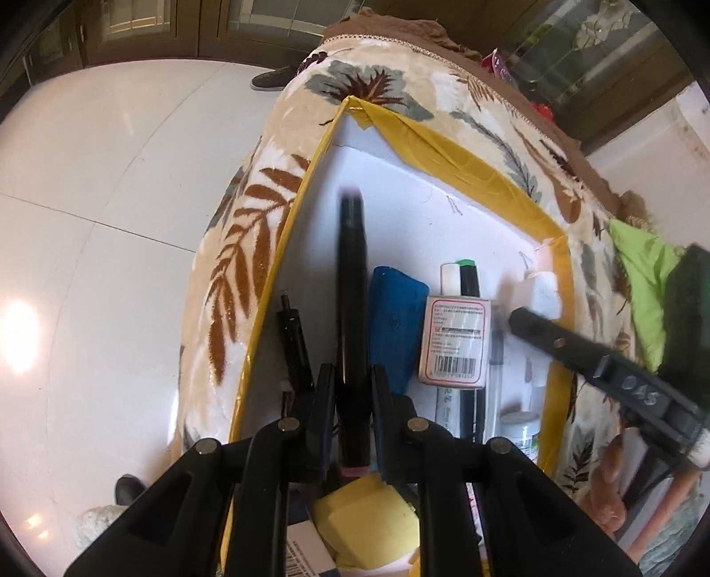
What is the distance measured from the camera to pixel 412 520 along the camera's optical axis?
99 millimetres

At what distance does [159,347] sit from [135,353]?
0.064 meters

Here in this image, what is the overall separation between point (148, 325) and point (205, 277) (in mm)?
415

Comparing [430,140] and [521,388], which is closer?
[430,140]

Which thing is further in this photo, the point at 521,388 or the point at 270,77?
the point at 270,77

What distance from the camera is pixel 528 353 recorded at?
194 millimetres

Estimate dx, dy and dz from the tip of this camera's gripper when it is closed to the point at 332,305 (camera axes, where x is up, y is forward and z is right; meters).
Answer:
(0.032, 0.014, -0.011)

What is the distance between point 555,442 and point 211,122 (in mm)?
959

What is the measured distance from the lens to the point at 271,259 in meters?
0.149

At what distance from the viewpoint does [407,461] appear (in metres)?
0.064

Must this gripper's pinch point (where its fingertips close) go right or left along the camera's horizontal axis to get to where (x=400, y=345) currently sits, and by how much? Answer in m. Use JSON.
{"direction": "right", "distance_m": 0.024}

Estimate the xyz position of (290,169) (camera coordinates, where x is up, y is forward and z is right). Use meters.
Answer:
(0.089, 0.170, -0.043)

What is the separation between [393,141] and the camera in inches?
6.27

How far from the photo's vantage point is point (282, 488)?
52 millimetres

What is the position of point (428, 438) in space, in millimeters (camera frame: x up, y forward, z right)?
(-40, 68, 22)

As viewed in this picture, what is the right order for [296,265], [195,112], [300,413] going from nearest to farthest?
[300,413], [296,265], [195,112]

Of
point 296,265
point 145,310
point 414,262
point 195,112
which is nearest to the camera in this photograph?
point 296,265

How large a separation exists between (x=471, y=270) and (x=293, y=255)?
0.373ft

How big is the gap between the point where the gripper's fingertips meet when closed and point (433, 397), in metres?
0.061

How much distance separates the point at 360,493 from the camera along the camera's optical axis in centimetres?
10.3

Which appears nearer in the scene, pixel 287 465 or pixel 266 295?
pixel 287 465

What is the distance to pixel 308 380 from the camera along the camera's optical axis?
0.122 meters

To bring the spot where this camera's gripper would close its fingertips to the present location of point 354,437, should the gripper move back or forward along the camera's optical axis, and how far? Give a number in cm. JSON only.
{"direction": "back", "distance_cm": 2.3}

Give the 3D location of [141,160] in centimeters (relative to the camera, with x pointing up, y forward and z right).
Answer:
(37.8, 50.4, -57.6)

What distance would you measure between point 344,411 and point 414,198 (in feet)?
0.478

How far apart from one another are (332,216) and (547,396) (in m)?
0.218

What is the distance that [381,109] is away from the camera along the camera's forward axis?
138mm
